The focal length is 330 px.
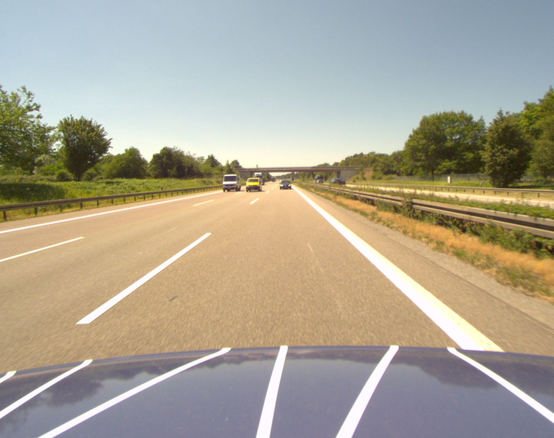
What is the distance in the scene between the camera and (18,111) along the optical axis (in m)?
23.7

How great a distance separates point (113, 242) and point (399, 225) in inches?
339

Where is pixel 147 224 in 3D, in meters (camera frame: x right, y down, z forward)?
(-5.19, 0.17, 13.34)

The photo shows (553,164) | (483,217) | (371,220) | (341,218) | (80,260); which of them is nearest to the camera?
(483,217)

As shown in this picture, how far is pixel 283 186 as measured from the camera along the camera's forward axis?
50424 mm

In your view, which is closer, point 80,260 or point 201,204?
point 80,260

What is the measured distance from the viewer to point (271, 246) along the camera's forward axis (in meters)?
8.19

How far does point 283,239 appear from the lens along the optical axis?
29.6ft

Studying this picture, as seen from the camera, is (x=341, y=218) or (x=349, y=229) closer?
(x=349, y=229)

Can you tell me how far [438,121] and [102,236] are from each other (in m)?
81.1

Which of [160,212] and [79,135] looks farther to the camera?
[79,135]

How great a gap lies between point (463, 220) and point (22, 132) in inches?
1111

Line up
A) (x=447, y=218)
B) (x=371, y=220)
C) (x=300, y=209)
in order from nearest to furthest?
(x=447, y=218)
(x=371, y=220)
(x=300, y=209)

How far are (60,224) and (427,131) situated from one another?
7915cm

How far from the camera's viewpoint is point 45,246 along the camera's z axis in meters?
9.51

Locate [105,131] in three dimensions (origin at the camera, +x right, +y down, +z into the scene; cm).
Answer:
(-1999, -1030, 3768)

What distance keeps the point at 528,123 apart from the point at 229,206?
45078mm

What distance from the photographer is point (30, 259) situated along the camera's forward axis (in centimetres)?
790

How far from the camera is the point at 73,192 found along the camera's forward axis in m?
26.5

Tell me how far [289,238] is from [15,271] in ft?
20.0

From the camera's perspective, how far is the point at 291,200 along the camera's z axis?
24.5 meters

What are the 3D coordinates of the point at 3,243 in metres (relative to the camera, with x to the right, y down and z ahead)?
(-8.19, 0.69, 10.15)

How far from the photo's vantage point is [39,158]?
2381 cm
